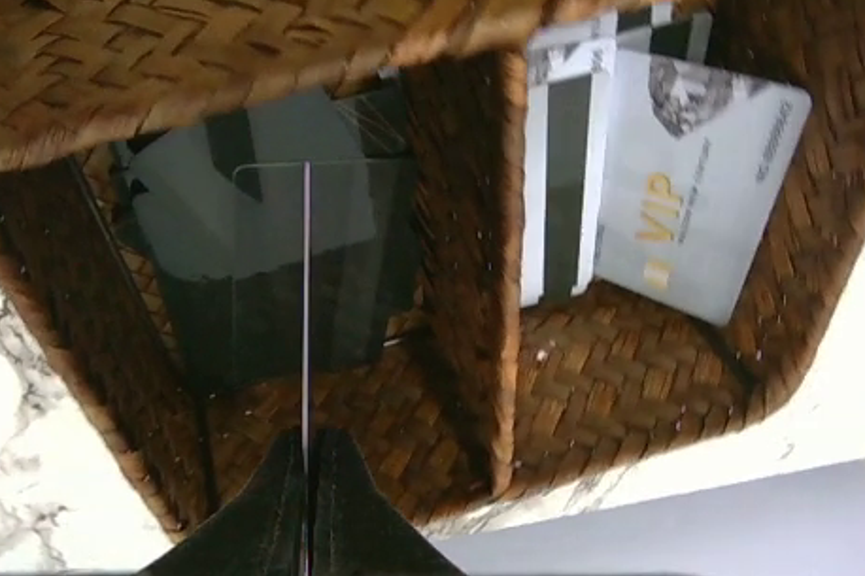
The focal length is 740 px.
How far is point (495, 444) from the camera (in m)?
0.210
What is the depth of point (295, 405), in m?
0.265
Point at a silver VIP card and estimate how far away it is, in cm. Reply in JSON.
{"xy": [705, 138], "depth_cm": 20.8}
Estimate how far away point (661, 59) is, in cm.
20.2
